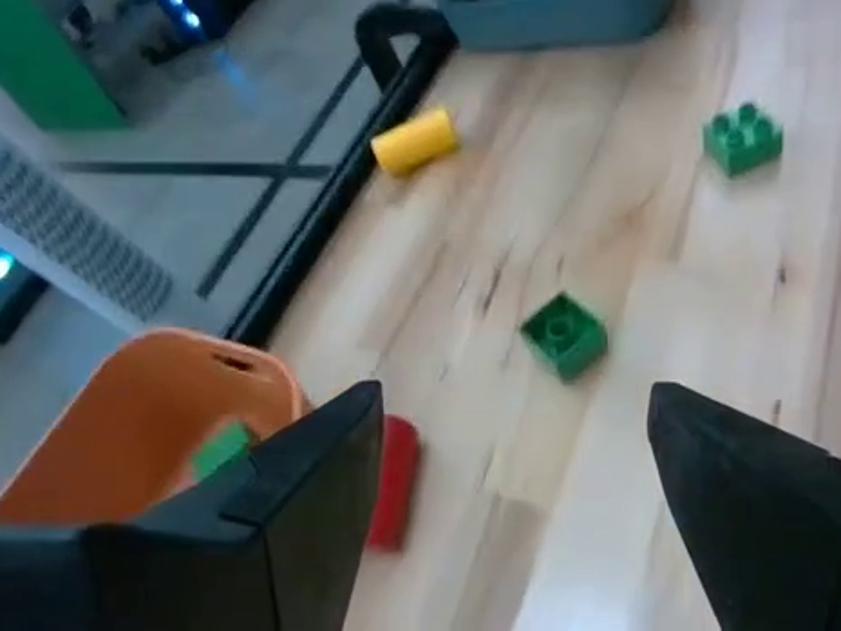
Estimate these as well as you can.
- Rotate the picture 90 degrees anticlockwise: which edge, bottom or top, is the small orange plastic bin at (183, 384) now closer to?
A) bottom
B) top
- A
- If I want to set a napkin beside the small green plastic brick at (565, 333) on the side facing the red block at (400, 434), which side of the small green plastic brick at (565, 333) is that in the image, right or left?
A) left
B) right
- A
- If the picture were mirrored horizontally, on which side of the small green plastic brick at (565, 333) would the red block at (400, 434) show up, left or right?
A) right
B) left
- A
